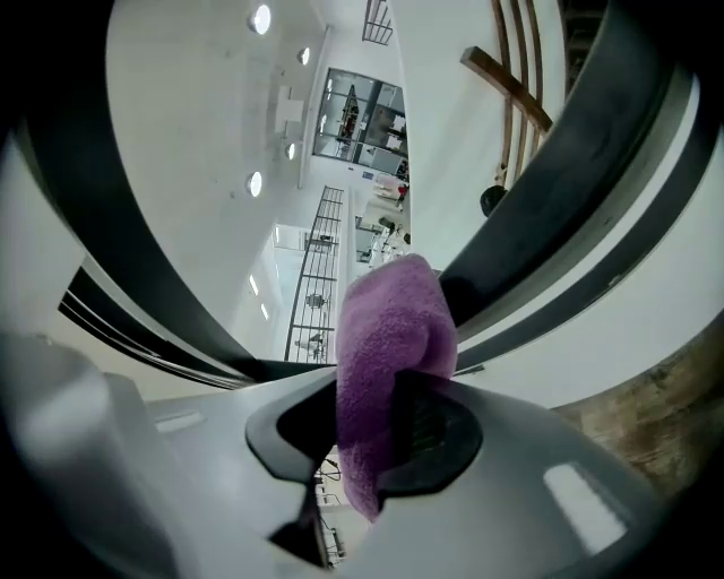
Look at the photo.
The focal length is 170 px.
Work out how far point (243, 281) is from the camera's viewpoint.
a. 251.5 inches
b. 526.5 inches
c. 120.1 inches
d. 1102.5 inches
c
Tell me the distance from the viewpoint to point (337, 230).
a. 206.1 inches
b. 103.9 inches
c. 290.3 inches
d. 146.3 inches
a
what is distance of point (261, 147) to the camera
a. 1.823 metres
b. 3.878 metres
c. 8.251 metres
b
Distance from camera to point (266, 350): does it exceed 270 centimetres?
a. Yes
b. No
a
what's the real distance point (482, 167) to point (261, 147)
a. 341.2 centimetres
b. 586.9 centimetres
b
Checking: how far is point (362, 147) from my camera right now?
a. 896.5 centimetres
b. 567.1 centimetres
b
